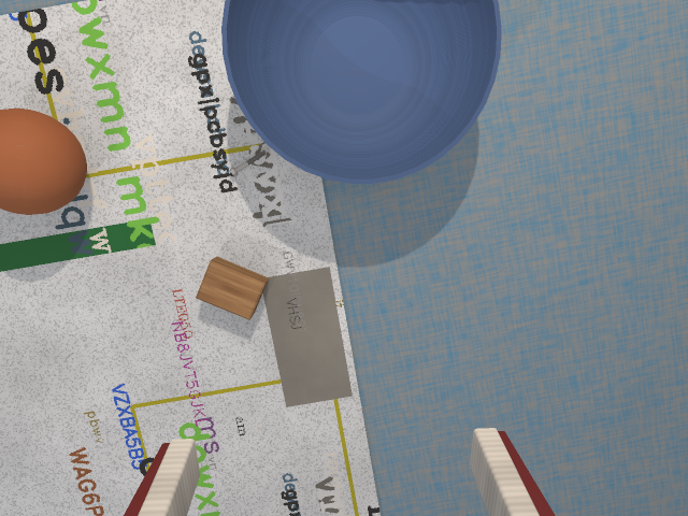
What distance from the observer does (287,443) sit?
377mm

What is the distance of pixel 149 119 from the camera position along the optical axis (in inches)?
13.06

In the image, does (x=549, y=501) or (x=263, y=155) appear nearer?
(x=263, y=155)

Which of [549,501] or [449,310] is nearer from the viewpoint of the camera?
[449,310]

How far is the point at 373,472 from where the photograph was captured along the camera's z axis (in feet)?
1.267

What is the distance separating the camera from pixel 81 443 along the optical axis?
0.372 m

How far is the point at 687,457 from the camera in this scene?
0.392 meters

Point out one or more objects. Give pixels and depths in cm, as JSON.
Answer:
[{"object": "bolt", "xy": [246, 163], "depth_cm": 33.4}, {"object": "ball", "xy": [38, 162], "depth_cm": 27.6}, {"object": "bowl", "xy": [361, 80], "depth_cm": 32.7}, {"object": "block", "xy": [231, 287], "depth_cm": 33.2}]

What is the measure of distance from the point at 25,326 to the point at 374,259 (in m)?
0.284

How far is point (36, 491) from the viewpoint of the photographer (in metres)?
0.378

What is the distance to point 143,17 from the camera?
32.0 centimetres

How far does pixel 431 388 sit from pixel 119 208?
29.0cm

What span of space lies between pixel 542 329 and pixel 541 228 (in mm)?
84

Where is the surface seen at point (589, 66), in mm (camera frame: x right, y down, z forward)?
(186, -145, 336)

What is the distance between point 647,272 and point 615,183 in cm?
8.0

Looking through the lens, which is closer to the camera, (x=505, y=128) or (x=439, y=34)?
(x=439, y=34)

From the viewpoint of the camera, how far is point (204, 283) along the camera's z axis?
33.1cm

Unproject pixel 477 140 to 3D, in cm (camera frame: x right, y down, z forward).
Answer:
(10.3, -9.1, 34.3)
